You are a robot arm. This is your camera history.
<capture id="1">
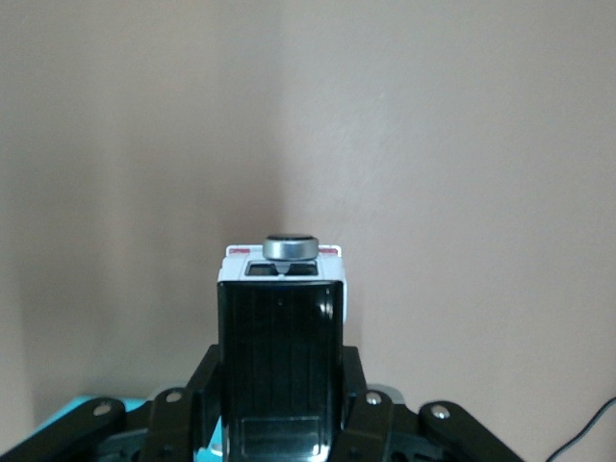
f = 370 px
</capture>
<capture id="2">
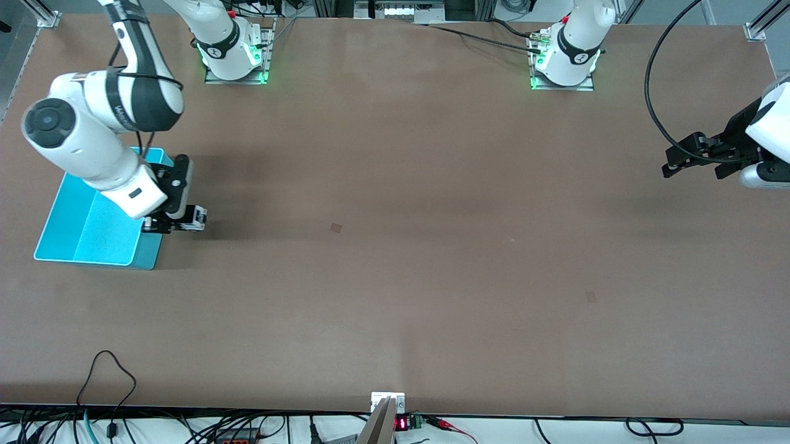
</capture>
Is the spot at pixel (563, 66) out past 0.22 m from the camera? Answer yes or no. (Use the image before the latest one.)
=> Yes.
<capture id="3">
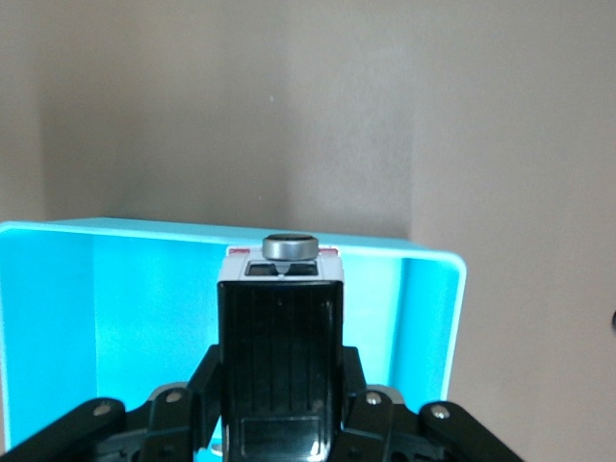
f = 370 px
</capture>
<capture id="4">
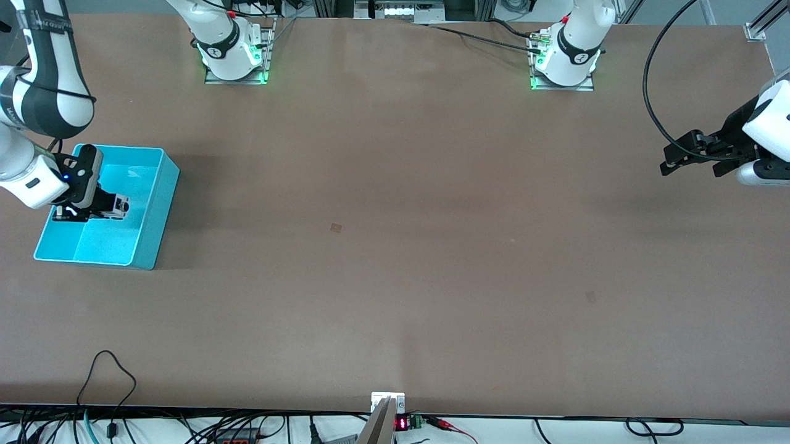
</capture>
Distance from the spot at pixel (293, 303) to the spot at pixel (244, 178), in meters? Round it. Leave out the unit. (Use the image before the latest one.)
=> 0.23
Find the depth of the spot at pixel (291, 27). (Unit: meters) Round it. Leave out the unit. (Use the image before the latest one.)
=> 0.32
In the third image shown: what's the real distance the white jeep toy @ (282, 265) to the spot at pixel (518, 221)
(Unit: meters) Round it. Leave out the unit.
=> 0.29
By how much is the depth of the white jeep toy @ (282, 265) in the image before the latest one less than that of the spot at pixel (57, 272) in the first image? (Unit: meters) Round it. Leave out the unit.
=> 0.21
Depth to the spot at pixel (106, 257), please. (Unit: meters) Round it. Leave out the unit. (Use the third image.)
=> 0.34
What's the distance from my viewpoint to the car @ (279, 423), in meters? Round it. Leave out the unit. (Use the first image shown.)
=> 0.14
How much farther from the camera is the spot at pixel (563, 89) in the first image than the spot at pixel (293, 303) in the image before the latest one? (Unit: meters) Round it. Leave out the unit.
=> 0.21
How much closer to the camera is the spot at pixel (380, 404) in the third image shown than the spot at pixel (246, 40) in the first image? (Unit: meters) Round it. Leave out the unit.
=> 0.21
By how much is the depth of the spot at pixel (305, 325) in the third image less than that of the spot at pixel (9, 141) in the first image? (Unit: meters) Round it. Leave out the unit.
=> 0.20
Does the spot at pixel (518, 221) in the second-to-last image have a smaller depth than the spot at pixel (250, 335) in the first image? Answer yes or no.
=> No.
